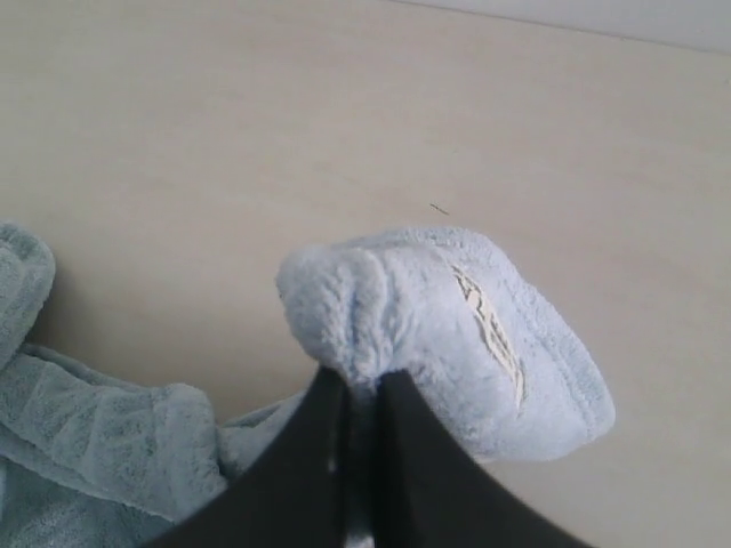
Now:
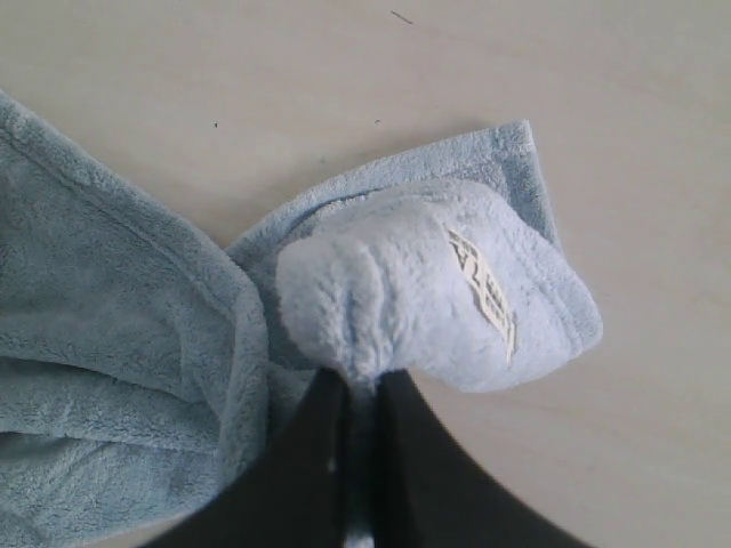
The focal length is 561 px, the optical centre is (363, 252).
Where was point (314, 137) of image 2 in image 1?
hidden
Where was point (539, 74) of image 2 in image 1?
[562, 259]
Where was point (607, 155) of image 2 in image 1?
[627, 333]
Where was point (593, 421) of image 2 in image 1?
out of view
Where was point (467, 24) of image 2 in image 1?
[498, 214]
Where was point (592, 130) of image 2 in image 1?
[612, 309]
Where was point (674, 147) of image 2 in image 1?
[688, 327]
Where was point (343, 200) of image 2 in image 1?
hidden
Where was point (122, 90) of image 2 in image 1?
[208, 265]
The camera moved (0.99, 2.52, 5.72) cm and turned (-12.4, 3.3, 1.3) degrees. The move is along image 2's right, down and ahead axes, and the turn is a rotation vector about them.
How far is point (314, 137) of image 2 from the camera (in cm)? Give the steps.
Same point in image 1: hidden, so can't triangulate
Depth ~ 36.7 cm
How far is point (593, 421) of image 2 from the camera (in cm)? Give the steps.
Same point in image 1: out of view, so can't triangulate
Depth ~ 31.0 cm
